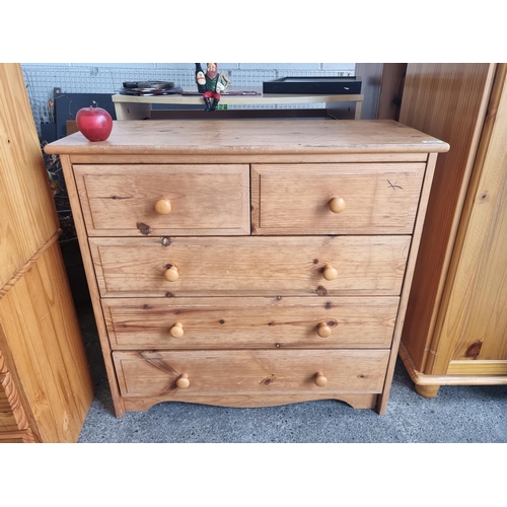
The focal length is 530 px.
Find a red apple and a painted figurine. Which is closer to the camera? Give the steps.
Red apple: pixel (94, 123), depth ≈ 115.4 cm
Painted figurine: pixel (211, 84), depth ≈ 165.0 cm
Comparison: 115.4 < 165.0
Closer to the camera: red apple
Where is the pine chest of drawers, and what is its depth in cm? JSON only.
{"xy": [249, 257], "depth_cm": 125.7}
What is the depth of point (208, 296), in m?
1.31
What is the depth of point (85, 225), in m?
1.22
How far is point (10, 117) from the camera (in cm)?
115.4
